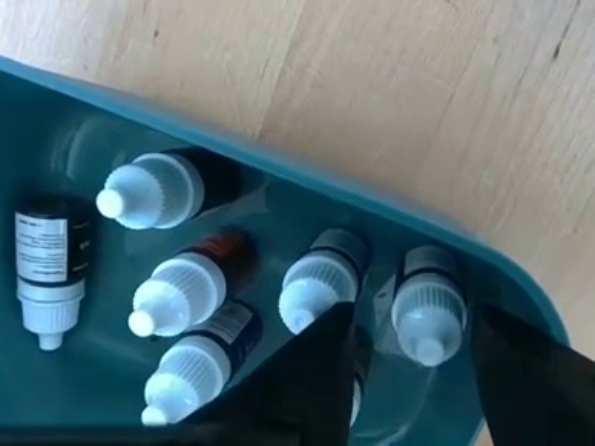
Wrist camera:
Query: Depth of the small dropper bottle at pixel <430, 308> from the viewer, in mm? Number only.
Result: 100
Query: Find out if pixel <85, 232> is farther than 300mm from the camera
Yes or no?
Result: no
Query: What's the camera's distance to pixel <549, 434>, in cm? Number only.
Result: 6.5
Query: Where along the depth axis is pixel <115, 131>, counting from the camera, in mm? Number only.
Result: 156
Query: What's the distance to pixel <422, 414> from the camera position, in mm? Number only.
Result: 144
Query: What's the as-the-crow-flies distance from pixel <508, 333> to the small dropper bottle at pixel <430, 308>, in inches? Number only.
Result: 0.8
